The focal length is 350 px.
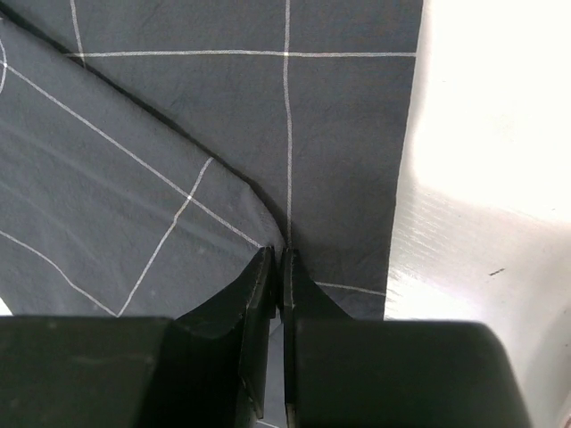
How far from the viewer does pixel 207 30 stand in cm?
13.6

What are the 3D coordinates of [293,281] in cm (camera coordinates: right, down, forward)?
(0.0, 2.1, 10.4)

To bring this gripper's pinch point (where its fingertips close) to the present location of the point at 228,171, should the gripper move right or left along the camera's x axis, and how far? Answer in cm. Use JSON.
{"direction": "left", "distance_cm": 2.2}

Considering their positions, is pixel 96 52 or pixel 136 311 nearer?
pixel 96 52

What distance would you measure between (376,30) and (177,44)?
0.257 ft

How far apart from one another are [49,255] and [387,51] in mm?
197

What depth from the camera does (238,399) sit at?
0.064 meters

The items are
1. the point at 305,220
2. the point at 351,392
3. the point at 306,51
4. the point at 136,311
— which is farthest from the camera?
the point at 136,311

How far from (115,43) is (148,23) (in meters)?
0.017

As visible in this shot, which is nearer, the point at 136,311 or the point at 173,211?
the point at 173,211

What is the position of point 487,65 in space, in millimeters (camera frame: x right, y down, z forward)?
(70, -53, 125)

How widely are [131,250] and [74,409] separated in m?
0.159

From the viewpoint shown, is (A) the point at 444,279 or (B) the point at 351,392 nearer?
(B) the point at 351,392

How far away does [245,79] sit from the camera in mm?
139

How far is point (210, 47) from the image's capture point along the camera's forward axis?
138mm

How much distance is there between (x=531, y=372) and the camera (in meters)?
0.165

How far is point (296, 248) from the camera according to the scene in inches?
6.13

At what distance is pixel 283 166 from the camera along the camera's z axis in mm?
147

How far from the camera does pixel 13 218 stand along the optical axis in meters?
0.186

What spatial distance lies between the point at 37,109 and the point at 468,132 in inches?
7.37

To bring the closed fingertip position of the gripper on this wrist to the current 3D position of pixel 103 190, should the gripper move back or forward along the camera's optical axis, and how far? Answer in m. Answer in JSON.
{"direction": "forward", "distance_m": 0.019}

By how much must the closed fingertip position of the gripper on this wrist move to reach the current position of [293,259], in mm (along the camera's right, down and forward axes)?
(6, -2, -21)

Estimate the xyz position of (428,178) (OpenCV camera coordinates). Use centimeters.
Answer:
(5.5, -1.3, 14.3)

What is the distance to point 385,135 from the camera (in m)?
0.135

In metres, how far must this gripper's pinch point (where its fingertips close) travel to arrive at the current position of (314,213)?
0.023

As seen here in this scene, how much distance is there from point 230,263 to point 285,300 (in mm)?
77

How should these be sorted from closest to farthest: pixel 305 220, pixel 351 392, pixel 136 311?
pixel 351 392, pixel 305 220, pixel 136 311
